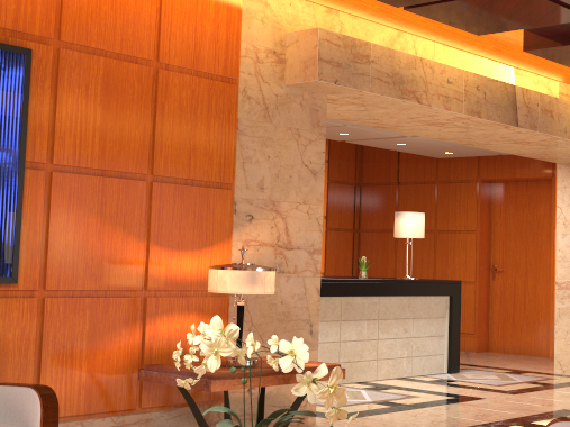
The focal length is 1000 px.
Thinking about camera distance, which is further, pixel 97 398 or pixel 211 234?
pixel 211 234

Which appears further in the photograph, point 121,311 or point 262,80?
point 262,80

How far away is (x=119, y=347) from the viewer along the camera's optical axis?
6.80m

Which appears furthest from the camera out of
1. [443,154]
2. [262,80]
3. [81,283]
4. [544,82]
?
[443,154]

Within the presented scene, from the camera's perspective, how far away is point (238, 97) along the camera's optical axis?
7643 millimetres

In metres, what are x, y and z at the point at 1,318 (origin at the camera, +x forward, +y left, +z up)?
(6.18, 1.71, -0.63)

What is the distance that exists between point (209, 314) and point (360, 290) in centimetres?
389

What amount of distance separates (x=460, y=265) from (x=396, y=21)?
7.28 meters

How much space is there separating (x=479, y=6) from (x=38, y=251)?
3.64 metres

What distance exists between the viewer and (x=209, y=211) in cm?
737

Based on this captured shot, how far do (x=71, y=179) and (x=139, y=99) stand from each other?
2.58 feet

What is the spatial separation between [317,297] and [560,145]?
4.33 metres

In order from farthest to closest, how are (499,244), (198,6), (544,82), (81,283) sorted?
(499,244) > (544,82) > (198,6) > (81,283)

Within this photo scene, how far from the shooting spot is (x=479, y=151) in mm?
13801

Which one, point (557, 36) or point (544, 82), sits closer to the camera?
point (557, 36)

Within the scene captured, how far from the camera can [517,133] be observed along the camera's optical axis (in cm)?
1029

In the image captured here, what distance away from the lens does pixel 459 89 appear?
9.15m

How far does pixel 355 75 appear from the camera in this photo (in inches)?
318

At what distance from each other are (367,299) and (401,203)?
18.1 feet

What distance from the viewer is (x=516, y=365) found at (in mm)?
13528

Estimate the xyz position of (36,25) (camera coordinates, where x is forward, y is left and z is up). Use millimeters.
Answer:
(6343, 1566, 1191)

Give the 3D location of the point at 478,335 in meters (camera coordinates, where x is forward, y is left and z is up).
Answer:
(15.36, -2.99, -1.89)

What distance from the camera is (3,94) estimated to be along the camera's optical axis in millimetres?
6125
